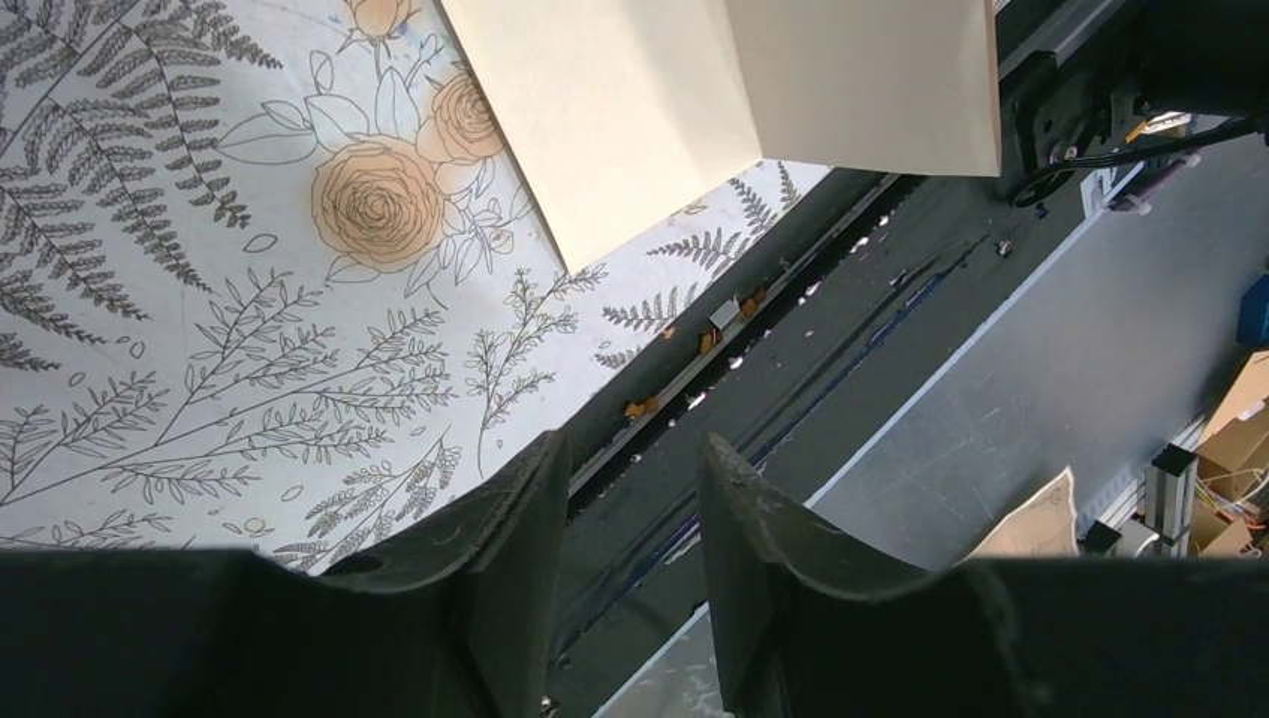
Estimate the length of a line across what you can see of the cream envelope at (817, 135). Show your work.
True span ≈ 14.7 cm
Endpoints: (506, 135), (998, 135)
Span in the image = 998 - 506 = 492 px
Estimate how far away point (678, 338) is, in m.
0.29
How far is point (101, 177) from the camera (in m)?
0.17
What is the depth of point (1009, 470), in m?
0.49
